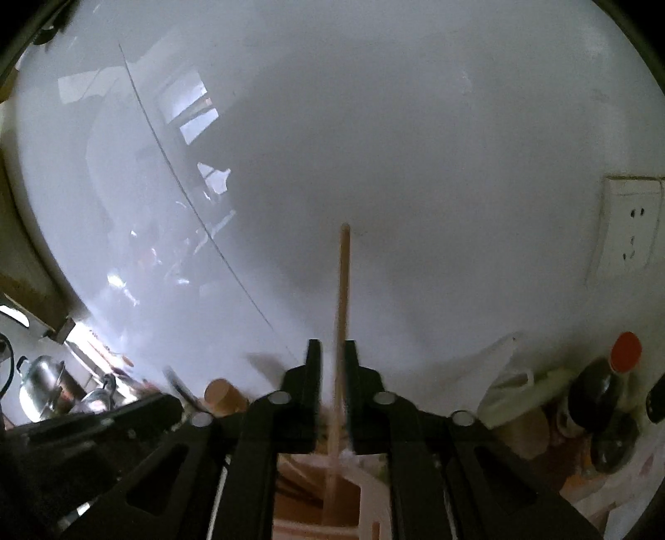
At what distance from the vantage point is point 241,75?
0.291ft

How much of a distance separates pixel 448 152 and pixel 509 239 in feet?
0.208

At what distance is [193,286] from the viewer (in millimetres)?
185

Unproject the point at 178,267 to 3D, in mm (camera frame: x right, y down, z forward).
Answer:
(-121, -11, 174)

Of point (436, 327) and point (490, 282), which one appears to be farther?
point (436, 327)

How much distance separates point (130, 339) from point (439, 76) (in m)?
0.451

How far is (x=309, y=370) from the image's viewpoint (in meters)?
0.092

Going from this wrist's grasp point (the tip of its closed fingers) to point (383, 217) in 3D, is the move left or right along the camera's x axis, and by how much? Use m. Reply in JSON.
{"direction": "right", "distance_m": 0.024}

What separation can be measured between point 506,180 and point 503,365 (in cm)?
15.5

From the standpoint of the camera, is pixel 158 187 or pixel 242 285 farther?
pixel 242 285

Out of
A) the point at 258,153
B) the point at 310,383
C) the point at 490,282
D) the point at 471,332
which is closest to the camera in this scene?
the point at 310,383

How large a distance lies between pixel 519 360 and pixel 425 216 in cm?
17.5

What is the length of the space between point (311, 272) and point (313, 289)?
0.51 inches

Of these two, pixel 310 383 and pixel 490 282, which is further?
pixel 490 282

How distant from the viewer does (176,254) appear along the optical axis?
0.544 feet

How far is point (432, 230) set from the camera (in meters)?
0.128

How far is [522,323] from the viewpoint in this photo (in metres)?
0.159

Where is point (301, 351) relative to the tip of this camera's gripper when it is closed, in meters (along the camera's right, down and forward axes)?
(-0.029, 0.022, 0.083)

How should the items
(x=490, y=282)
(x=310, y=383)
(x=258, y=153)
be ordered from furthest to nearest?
(x=490, y=282)
(x=258, y=153)
(x=310, y=383)

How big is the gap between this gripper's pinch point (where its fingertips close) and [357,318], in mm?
51

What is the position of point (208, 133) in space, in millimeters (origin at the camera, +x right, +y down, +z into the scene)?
(-67, -79, 109)

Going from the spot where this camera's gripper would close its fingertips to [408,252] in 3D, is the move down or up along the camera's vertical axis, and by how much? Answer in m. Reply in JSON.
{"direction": "up", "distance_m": 0.053}

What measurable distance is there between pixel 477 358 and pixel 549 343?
0.076 meters

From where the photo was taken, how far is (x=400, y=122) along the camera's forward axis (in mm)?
97

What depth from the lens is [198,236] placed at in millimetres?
153

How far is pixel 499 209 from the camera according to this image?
0.113 metres

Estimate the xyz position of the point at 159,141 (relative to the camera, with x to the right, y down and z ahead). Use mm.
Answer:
(-106, -85, 112)
